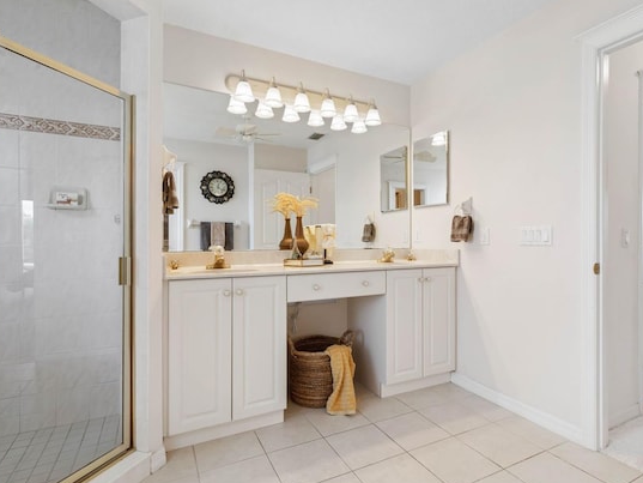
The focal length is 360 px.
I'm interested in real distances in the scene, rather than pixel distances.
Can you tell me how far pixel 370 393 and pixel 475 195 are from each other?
153 centimetres

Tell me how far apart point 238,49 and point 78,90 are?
3.40ft

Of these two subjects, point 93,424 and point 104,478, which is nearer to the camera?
point 104,478

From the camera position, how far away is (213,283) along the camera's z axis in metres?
1.86

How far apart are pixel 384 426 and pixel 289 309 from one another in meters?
1.00

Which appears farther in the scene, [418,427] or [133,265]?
[418,427]

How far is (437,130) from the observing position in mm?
2771

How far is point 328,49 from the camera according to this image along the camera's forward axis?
2.47 m

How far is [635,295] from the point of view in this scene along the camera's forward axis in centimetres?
205

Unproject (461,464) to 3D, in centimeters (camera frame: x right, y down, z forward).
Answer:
(66, 104, 165)

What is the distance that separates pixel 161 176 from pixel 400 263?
5.55ft

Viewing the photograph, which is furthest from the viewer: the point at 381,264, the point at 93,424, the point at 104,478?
the point at 381,264

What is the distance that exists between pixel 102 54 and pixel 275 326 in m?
1.88

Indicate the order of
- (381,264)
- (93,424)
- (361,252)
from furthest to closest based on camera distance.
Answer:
(361,252), (381,264), (93,424)

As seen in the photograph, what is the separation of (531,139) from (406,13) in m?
1.03

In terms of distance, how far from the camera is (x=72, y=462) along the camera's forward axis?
61.7 inches

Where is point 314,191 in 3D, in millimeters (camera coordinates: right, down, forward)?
(-51, -377, 2720)

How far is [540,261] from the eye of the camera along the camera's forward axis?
6.61ft

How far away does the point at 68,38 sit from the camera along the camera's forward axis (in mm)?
2081

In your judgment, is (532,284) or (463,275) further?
(463,275)

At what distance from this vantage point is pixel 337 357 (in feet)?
7.26

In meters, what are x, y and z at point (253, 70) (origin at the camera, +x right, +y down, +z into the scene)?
(-0.46, -1.15, 2.45)

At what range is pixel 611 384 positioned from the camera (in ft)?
6.34
